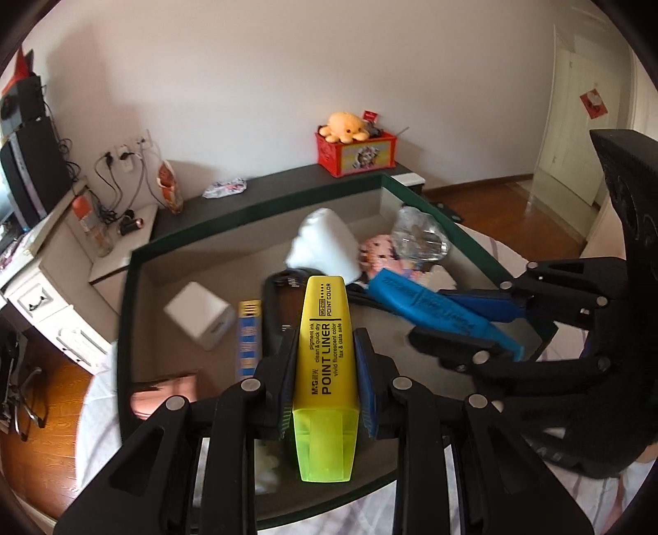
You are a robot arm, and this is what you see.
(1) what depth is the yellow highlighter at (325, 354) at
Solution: ~10.2 cm
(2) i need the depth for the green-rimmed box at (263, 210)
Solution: ~23.3 cm
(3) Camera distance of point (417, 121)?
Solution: ~121.4 cm
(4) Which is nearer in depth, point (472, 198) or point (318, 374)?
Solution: Point (318, 374)
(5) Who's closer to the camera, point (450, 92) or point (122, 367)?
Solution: Point (122, 367)
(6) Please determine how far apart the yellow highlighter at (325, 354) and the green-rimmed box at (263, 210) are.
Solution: ~17.0 cm
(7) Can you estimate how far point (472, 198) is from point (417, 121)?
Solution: ~88.1 cm
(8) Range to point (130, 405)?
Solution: ~10.7 cm
